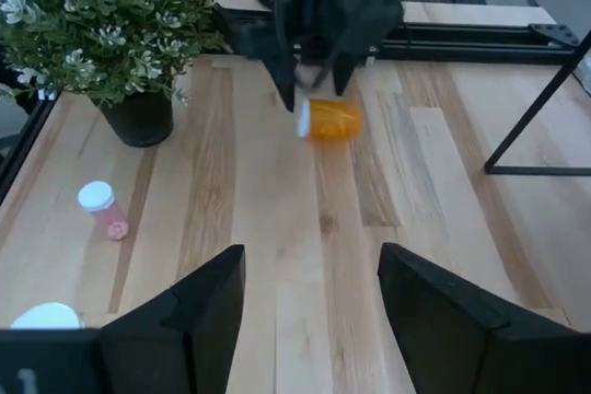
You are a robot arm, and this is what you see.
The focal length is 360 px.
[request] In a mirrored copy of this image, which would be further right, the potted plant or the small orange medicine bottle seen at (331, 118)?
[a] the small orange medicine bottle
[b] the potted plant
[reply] b
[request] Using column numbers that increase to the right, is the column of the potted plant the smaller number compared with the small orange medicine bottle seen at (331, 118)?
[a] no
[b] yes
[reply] b
